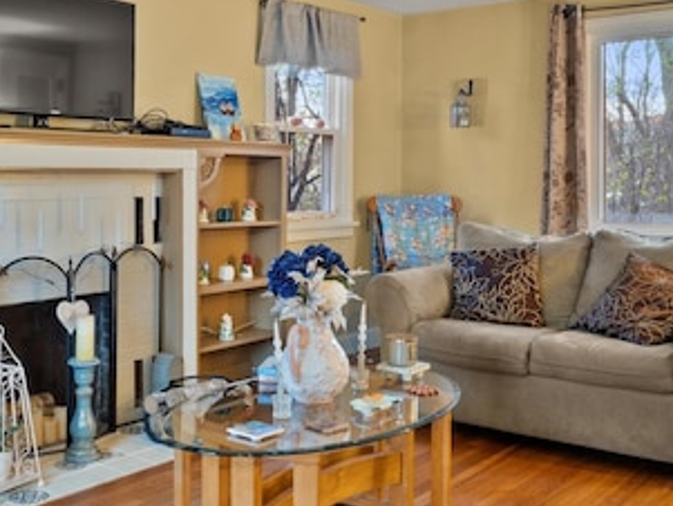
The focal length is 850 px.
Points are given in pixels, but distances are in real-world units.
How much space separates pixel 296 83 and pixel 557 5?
1.74 meters

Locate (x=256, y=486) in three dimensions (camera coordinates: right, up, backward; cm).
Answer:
(-23, -65, -241)

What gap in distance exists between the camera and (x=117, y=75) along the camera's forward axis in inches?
153

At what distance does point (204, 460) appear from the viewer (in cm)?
250

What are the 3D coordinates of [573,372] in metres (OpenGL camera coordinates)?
(0.99, -0.50, -3.75)

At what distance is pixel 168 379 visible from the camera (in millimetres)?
3988

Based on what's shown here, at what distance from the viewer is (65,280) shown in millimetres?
3636

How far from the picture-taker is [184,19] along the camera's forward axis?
445cm

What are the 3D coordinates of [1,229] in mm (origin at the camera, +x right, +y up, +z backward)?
(-1374, 94, -3356)

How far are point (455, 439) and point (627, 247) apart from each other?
1.24 m

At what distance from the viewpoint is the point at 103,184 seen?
377 cm

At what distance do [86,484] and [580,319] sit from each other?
7.74ft

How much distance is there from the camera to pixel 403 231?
5.78 m

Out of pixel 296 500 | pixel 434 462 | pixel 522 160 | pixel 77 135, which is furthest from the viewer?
pixel 522 160

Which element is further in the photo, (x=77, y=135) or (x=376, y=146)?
(x=376, y=146)

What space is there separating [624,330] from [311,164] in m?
2.46

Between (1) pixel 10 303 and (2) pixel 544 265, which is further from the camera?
(2) pixel 544 265

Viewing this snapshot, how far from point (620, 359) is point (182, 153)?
2123mm

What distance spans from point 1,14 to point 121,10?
0.68 meters

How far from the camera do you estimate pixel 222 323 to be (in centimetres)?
450

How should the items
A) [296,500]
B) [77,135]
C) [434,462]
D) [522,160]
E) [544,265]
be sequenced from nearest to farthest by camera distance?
[296,500]
[434,462]
[77,135]
[544,265]
[522,160]

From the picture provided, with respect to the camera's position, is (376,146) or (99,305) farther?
(376,146)

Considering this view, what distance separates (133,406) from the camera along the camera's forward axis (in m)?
3.95
